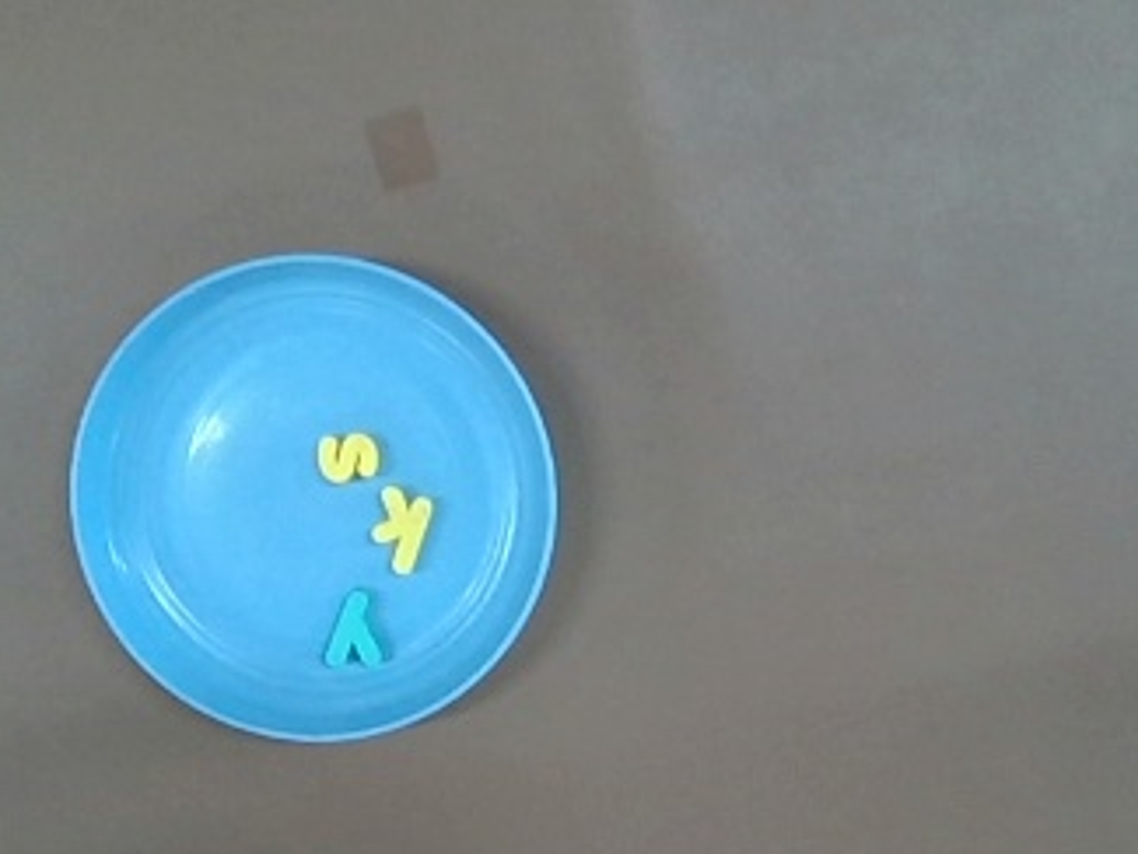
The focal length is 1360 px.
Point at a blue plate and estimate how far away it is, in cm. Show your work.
Location: (243, 579)
Endpoints: (315, 257), (315, 740)
Size in pixels = 740 - 257 = 483 px
Real size: about 19.8 cm
Depth = focal length * real size / size in pixels = 1360 * 19.8 / 483 = 55.8 cm
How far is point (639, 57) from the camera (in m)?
0.547
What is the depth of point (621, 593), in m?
0.577
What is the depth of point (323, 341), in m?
0.558
